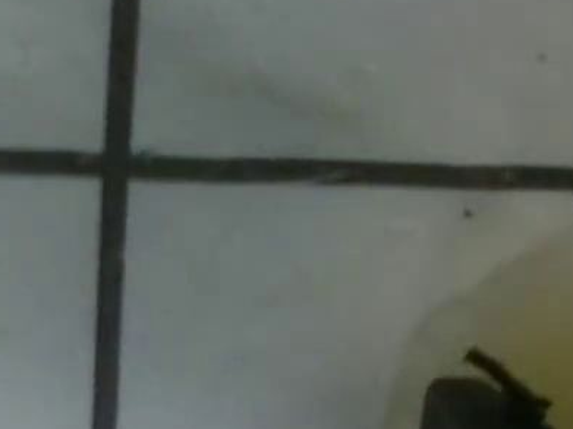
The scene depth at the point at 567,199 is 13.2 centimetres.
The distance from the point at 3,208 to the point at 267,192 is 2.4 centimetres.
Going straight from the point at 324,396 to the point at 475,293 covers 1.8 centimetres.
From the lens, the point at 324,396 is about 12.9 centimetres away.
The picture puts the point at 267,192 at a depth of 12.3 centimetres.
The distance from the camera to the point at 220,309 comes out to 12.4 centimetres.
